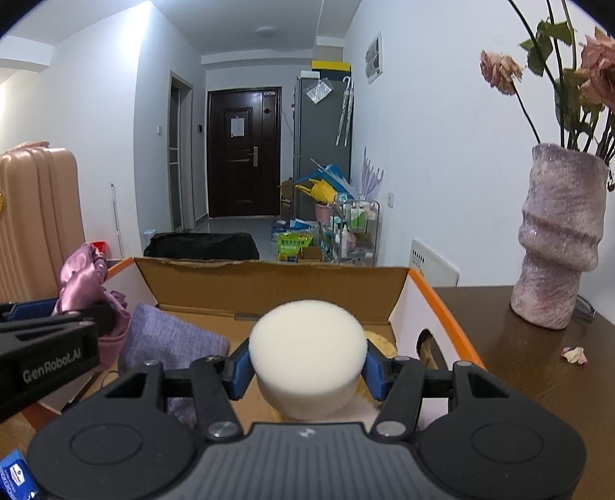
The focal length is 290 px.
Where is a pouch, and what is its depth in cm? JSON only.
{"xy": [82, 280], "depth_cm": 13.6}
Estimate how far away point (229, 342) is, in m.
0.276
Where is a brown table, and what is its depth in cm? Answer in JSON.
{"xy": [538, 365], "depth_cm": 22.9}
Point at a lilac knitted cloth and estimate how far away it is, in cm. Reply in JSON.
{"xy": [173, 346], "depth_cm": 20.5}
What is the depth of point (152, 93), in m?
2.109
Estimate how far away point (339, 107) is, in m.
2.426
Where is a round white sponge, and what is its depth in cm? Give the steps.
Position in the image: (307, 342)
Edges: (256, 376), (367, 341)
Span in the image = √((367 - 256)² + (376 - 341)²) = 116 px
Physical span ≈ 4.9 cm
Distance from the camera = focal length × physical span / span in the image = 290 × 4.9 / 116 = 12.2 cm
